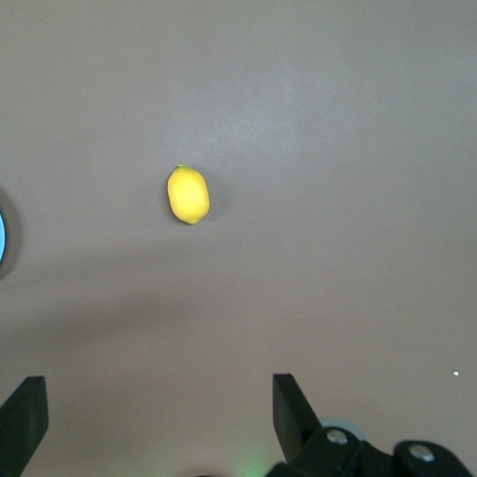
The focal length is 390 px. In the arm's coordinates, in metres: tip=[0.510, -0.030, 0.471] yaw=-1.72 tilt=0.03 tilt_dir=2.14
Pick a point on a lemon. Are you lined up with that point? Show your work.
Lemon: at (189, 199)
Going straight down, the gripper lands at: (183, 237)
Error right in the image ≈ 0.011 m
Error up in the image ≈ 0.064 m
Image right, in the arm's axes = (cos(yaw), sin(yaw)) = (cos(-1.72), sin(-1.72)) = (-0.149, -0.989)
Image up, in the arm's axes = (-sin(yaw), cos(yaw)) = (0.989, -0.149)
Move = error right × image right + error up × image up = 0.011 × (-0.149, -0.989) + 0.064 × (0.989, -0.149) = (0.062, -0.020) m
Goal = tip + move = (0.510, -0.030) + (0.062, -0.020) = (0.572, -0.050) m
Length of the move = √(0.062² + (-0.020)²) = 0.065 m
Lined up (within 0.02 m)? 0.065 ≥ 0.02, so no
